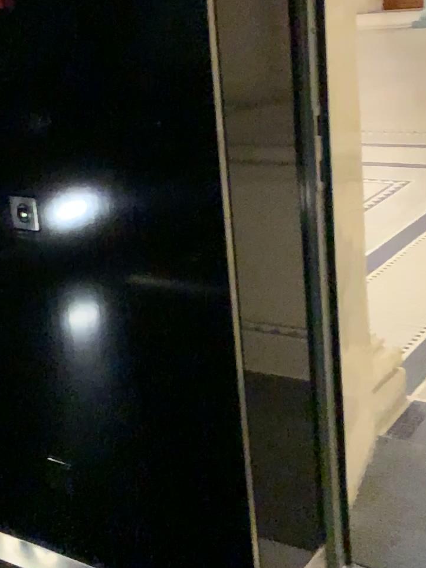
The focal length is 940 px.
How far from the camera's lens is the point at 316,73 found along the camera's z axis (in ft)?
6.36

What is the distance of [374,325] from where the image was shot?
12.0 ft

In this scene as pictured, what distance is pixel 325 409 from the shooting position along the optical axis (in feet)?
7.19

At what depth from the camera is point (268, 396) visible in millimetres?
1946

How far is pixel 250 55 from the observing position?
5.77 feet

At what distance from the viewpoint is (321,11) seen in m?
2.01

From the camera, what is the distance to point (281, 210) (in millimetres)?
1899

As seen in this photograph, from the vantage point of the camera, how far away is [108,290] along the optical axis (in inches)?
78.3

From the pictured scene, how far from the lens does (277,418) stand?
1970 mm
